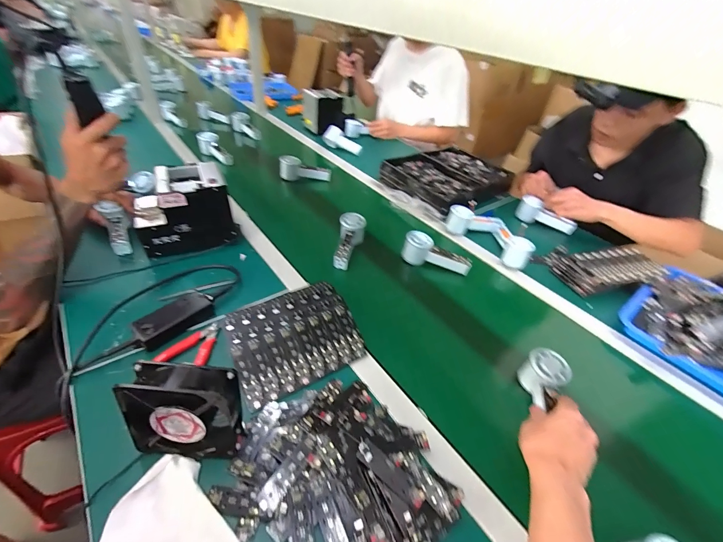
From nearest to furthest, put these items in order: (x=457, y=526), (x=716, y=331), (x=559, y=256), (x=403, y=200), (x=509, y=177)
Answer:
(x=457, y=526)
(x=716, y=331)
(x=559, y=256)
(x=403, y=200)
(x=509, y=177)

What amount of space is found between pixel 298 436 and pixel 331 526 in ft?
0.34

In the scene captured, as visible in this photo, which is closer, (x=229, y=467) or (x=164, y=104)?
(x=229, y=467)

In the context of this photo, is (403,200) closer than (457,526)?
No

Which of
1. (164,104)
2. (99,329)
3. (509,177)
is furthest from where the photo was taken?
(164,104)

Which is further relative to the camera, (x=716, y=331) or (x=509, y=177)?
(x=509, y=177)

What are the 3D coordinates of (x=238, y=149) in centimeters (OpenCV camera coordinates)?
(-57.0, -55.9, 150.3)

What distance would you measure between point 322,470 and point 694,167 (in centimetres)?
117.7

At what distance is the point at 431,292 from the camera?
0.74m

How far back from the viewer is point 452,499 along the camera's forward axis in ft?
1.29

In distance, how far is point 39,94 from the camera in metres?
0.50

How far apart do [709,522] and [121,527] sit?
81.0 cm

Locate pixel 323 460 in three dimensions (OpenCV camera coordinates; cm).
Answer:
(-4.6, 23.0, 39.5)

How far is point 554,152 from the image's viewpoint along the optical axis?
1.01m

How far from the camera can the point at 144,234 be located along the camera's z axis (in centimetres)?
66.6

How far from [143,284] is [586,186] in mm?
1253

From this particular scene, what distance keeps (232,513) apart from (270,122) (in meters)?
1.58

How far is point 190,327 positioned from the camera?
0.55 metres

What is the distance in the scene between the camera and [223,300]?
2.021 feet

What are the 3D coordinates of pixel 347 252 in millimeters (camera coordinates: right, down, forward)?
(-32, -41, 732)

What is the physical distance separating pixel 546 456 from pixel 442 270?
1.574ft

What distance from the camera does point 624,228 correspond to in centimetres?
86.7

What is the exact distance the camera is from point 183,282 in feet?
2.12
